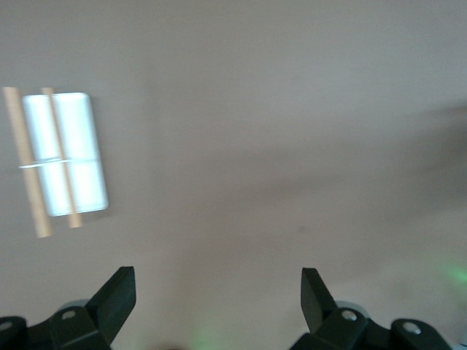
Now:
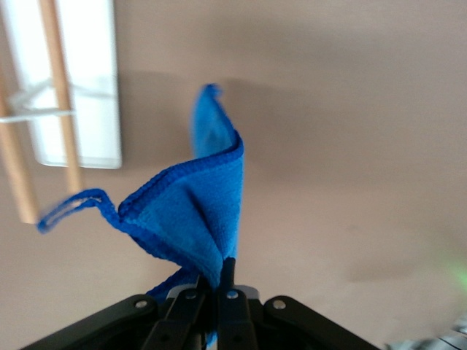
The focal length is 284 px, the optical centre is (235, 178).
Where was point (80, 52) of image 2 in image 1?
[72, 137]
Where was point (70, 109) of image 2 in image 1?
[65, 159]
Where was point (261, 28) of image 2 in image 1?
[178, 101]
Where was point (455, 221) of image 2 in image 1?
[389, 206]
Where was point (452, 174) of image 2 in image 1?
[360, 167]
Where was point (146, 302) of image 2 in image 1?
on the gripper
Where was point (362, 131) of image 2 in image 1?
[271, 149]
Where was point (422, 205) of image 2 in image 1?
[350, 197]
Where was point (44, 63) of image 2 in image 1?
[52, 148]
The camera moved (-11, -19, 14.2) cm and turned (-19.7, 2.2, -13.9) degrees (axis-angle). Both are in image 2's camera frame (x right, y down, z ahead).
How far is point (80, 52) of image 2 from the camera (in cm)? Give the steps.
Same point in image 1: (72, 137)
Lens distortion: small
Corrected for the turn = (72, 137) rotated by (19.7, -2.2, 13.9) degrees = (62, -23)
Parallax in y = -23 - 52 = -75 px
Pixels from centre = -23 - 178 = -201 px
Depth = (focal length * move down - pixels from centre * move ahead) / parallax = (284 * (-19) - (-201) * 14.2) / (-75) = (-5396 - (-2854.2)) / (-75) = -2541.8 / (-75) = 33.9 cm
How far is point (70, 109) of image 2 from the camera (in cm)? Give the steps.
Same point in image 1: (65, 159)
Lens distortion: small
Corrected for the turn = (65, 159) rotated by (19.7, -2.2, 13.9) degrees = (52, 3)
Parallax in y = 3 - 109 = -106 px
Pixels from centre = 3 - 178 = -175 px
Depth = (focal length * move down - pixels from centre * move ahead) / parallax = (284 * (-19) - (-175) * 14.2) / (-106) = (-5396 - (-2485)) / (-106) = -2911 / (-106) = 27.5 cm
